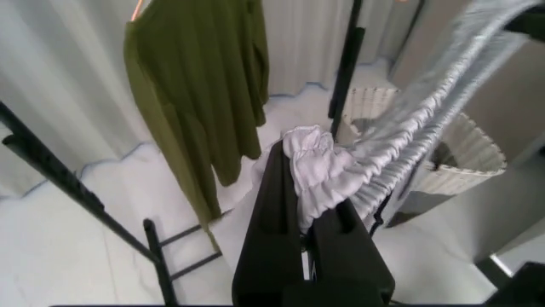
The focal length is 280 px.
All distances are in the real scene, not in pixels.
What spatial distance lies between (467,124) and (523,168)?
2.446 feet

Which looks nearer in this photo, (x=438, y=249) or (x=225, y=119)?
(x=225, y=119)

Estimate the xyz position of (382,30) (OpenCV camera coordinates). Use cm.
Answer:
(67.2, -74.6, 162.8)

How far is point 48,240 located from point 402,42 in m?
2.126

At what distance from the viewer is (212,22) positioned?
18.83 inches

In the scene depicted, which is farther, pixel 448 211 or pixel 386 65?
pixel 386 65

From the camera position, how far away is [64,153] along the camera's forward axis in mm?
1168

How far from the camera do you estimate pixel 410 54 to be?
155.6cm

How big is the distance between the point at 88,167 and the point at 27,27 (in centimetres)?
66.9

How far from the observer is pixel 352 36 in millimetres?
666

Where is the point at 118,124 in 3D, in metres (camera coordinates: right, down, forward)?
(-0.680, -0.140, 1.229)

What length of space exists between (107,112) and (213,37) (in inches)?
35.18

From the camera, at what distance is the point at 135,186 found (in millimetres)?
1250

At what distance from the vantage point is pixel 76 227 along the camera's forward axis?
113.0 cm

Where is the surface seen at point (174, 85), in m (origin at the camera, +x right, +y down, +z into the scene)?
(-0.151, -0.111, 0.436)

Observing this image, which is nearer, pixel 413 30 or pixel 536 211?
pixel 536 211

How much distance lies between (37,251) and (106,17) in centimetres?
93.1

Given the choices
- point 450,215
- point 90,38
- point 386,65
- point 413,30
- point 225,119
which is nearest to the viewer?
point 225,119

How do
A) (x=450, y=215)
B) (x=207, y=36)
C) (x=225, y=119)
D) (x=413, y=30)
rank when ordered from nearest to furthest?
(x=207, y=36), (x=225, y=119), (x=450, y=215), (x=413, y=30)

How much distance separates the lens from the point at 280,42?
1.334 meters

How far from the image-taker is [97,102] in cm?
110.6

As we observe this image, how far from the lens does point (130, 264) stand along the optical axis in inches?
41.06

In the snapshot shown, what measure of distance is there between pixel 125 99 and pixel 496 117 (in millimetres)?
1692
